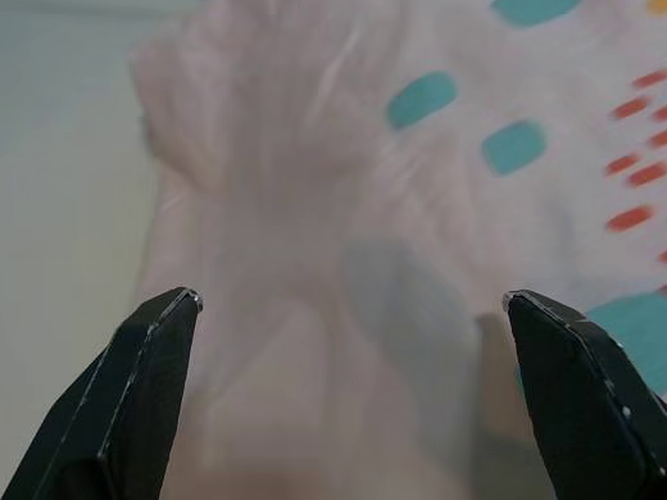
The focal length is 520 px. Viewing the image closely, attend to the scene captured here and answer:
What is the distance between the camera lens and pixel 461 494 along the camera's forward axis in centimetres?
11.5

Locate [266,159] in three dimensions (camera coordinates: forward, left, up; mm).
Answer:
(215, 28, 37)

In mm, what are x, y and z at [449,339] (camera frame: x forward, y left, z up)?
(125, -27, -21)

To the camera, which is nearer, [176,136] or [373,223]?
[373,223]

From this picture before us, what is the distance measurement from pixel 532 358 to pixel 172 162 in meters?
0.244

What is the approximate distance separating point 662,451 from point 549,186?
7.4 cm

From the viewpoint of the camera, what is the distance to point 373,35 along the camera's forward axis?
0.186 meters

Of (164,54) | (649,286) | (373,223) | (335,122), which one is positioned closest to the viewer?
(649,286)

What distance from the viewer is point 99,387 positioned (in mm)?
75

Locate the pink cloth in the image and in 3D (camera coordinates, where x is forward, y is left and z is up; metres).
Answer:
(331, 214), at (0.163, 0.001, 0.011)

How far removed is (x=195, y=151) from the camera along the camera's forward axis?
0.273m

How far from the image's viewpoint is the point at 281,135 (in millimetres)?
206

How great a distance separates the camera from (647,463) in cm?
6.7

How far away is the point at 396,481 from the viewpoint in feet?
0.413

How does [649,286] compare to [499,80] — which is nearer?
[649,286]

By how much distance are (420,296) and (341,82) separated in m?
0.089

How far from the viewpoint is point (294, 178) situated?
0.621 ft

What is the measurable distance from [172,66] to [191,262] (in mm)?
106
